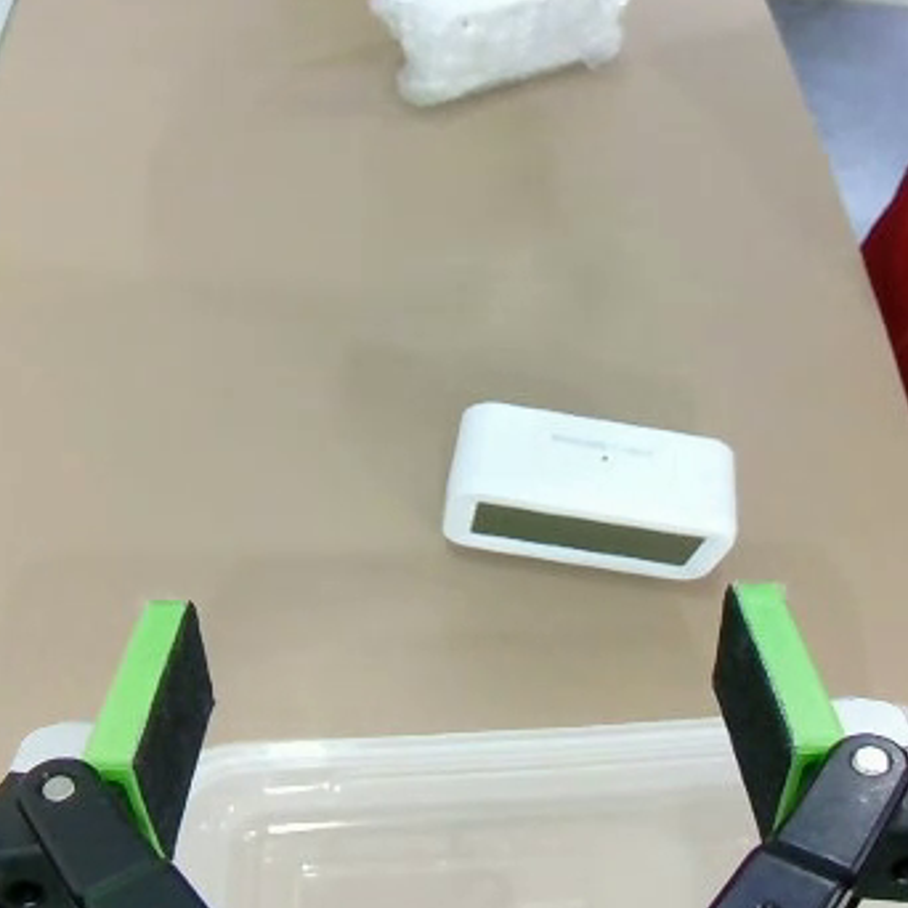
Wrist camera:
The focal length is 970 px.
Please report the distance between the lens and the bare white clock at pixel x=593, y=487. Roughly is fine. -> ~43 cm
